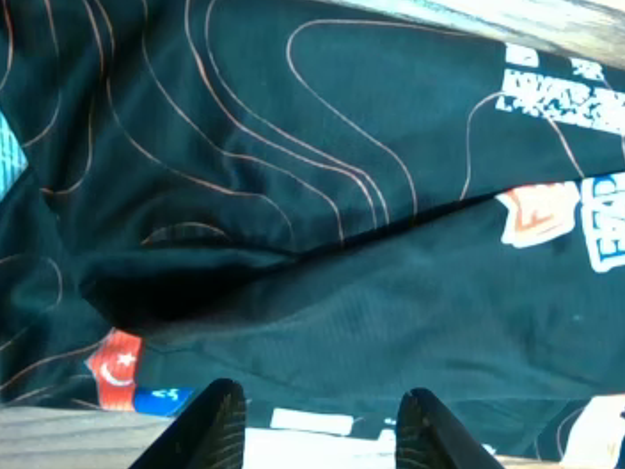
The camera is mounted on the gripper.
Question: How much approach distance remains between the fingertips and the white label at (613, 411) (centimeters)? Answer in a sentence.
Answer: The axial distance from the jaws to the white label at (613, 411) is 10.8 centimeters.

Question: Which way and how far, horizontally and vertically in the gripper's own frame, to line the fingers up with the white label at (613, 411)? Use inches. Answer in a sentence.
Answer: In the gripper's own frame, pointing the fingers straight at the white label at (613, 411) calls for a shift of 4.8 inches to the right and 4.3 inches down.

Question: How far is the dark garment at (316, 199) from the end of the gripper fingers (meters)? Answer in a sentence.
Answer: The gap between the jaw tips and the dark garment at (316, 199) is about 0.089 meters.

